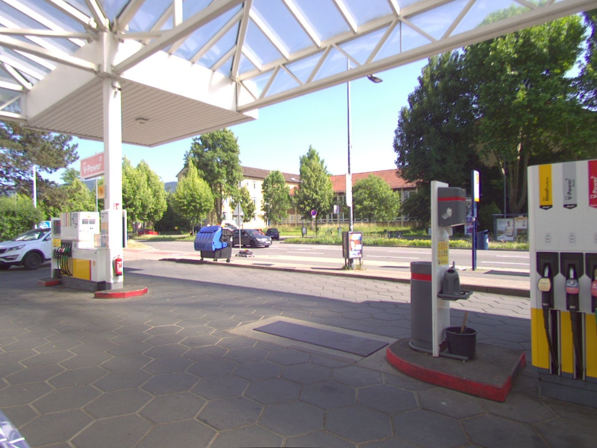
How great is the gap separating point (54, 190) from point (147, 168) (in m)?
20.2

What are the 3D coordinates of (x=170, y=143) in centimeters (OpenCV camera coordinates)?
(-525, -321, 1501)

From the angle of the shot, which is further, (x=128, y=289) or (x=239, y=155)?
(x=239, y=155)

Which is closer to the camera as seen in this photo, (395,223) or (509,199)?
(509,199)

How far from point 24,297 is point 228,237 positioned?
7.80 metres

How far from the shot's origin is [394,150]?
40898 millimetres

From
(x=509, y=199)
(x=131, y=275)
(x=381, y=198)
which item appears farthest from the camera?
(x=381, y=198)

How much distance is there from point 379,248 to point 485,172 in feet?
81.0

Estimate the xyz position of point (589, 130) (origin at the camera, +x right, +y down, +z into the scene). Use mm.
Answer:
(22585, -7041, 29975)

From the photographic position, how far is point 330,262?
17.4 m

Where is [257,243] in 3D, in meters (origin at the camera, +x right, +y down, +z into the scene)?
(-3.24, 1.46, 29.10)

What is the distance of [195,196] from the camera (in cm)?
4075

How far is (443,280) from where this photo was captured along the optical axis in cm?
1079

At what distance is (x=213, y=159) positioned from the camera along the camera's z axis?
2670 inches

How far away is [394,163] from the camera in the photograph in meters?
42.6

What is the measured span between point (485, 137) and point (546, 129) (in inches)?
212

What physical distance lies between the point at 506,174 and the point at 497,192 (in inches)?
85.1

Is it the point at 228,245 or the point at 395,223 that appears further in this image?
the point at 395,223

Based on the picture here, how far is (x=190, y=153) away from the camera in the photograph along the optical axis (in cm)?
6929

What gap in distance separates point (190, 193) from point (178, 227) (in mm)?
32782

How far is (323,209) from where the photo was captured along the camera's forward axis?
132 feet

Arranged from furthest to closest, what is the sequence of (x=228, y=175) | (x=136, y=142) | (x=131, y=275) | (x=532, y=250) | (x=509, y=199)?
(x=228, y=175)
(x=509, y=199)
(x=136, y=142)
(x=131, y=275)
(x=532, y=250)

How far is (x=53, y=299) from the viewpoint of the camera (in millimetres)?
8118
